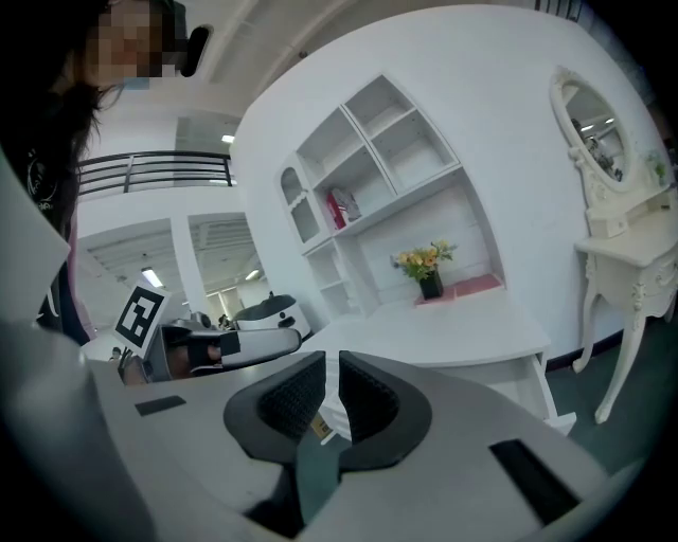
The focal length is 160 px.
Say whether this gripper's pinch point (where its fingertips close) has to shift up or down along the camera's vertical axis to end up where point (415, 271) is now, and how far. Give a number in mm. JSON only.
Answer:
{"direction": "up", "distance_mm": 52}

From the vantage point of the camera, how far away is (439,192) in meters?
0.711

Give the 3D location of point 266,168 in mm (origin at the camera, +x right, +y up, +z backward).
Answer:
(-781, 1113, -1477)

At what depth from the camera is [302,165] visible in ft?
2.946

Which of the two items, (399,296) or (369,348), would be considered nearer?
(369,348)

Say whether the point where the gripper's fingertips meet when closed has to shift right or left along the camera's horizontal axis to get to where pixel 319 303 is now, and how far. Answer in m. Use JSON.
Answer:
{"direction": "left", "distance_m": 0.170}

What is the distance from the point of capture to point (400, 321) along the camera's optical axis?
0.673m

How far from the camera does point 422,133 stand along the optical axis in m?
0.640

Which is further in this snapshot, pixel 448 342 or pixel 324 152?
pixel 324 152

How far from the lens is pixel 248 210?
1.876 meters

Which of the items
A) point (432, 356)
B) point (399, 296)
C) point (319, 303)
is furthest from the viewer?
point (319, 303)

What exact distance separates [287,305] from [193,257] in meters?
1.252

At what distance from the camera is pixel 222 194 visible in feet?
5.743

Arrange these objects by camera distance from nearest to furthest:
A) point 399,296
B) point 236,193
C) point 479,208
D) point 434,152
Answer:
point 479,208, point 434,152, point 399,296, point 236,193

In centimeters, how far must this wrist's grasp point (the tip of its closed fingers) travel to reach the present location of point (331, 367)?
61.4

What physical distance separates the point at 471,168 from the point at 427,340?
2.128 ft

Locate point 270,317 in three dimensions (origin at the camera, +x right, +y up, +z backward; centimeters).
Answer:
(-51.6, -34.8, -114.2)

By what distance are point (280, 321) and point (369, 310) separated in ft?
2.301

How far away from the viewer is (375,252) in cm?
102.5

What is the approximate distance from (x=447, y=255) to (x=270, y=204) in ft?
5.417

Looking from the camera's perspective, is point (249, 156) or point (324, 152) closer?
point (324, 152)

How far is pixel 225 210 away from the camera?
1746mm

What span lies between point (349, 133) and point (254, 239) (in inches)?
64.56

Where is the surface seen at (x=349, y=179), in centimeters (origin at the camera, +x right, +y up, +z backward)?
(6.6, 57.6, -92.0)

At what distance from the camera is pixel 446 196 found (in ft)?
2.282

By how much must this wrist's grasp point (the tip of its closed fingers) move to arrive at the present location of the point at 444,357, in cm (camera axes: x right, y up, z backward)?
(28.3, -17.1, -23.8)

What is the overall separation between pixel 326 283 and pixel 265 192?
127.9cm
